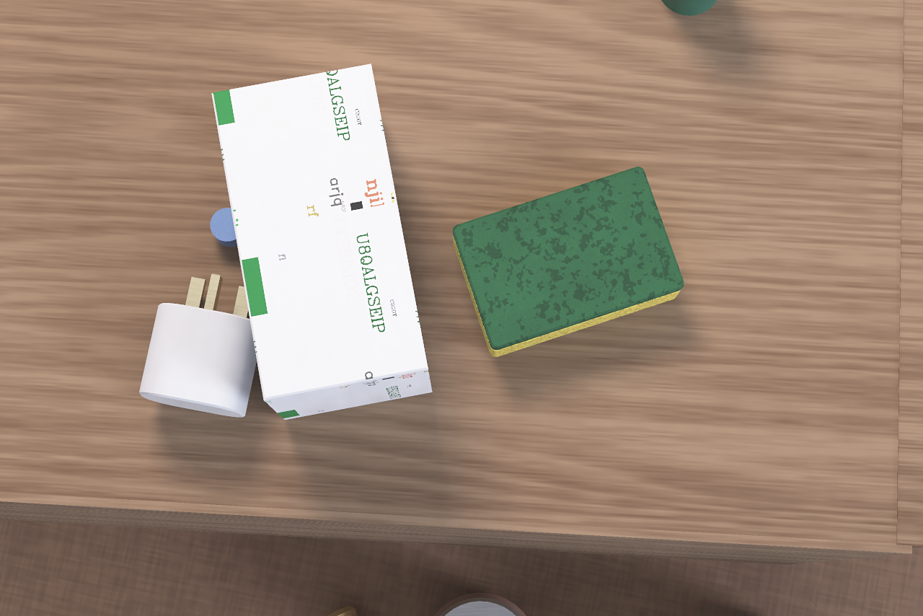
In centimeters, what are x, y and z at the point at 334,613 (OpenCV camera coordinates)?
(-7.7, 18.6, 102.6)

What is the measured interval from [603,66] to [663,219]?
78 millimetres

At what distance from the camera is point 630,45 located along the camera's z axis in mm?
791

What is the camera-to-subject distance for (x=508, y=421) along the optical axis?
762 millimetres

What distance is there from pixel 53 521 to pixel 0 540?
4.2cm

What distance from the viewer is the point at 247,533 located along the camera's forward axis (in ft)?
3.428

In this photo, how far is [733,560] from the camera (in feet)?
3.328

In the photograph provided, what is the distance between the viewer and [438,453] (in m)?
0.760

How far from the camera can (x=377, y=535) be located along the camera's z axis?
937 mm

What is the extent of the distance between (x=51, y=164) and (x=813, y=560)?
458 millimetres

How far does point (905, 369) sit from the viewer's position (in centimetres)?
76.5

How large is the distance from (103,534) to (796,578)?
1.423 ft

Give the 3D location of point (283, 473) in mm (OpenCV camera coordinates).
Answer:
(-80, 75, 758)

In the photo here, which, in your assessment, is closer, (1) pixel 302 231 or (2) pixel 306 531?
(1) pixel 302 231

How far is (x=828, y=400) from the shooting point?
0.763 metres

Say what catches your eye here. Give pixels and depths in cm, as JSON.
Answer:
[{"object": "sponge", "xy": [567, 261], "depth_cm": 74.4}, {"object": "plug", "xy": [201, 353], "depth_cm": 72.7}]

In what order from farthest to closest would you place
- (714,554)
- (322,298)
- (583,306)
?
(714,554), (583,306), (322,298)

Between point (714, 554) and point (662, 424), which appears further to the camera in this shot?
point (714, 554)
